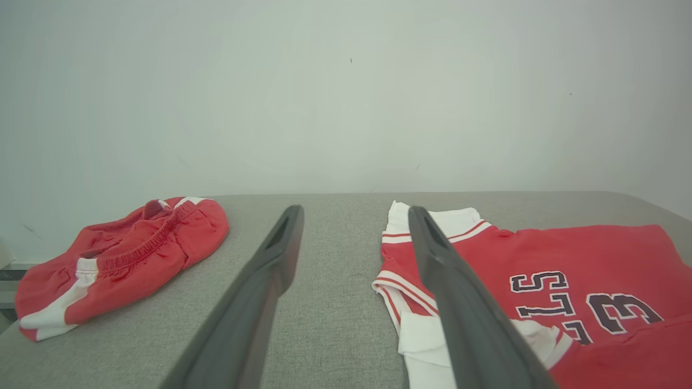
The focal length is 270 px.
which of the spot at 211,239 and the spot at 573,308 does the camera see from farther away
the spot at 211,239
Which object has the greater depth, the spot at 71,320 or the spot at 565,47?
the spot at 565,47
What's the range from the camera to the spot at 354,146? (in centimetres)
approx. 64.9 cm
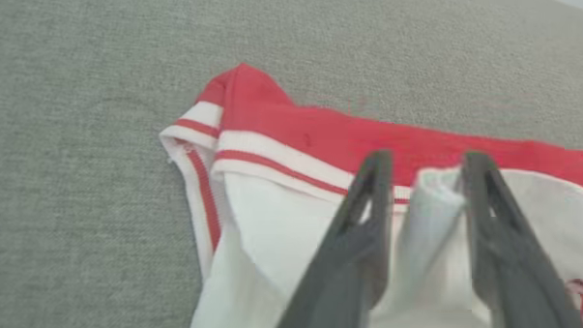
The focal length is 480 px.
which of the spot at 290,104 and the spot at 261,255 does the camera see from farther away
the spot at 290,104
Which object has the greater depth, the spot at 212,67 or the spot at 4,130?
the spot at 212,67
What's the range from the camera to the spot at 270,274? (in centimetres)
approx. 14.9 cm
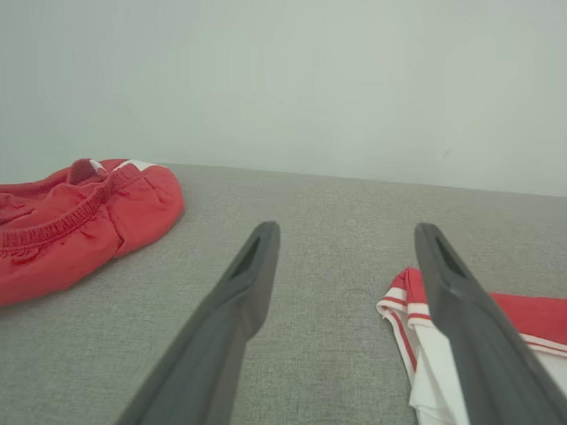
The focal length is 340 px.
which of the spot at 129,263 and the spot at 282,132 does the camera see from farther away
the spot at 282,132
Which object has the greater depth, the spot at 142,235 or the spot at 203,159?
the spot at 203,159
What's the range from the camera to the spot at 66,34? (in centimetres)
approx. 58.0 cm
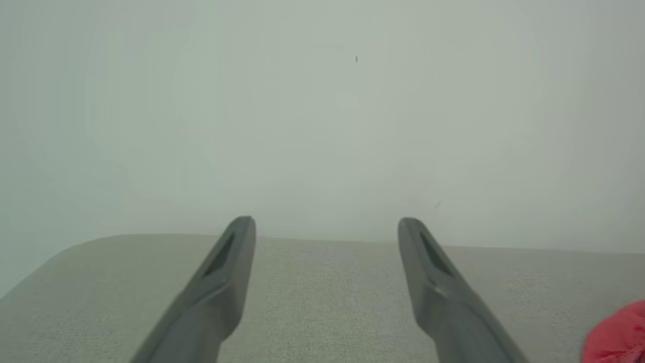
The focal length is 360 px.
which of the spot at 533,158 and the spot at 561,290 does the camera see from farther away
the spot at 533,158
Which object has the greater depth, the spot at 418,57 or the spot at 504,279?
the spot at 418,57
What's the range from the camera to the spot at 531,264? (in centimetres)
approx. 47.2 cm
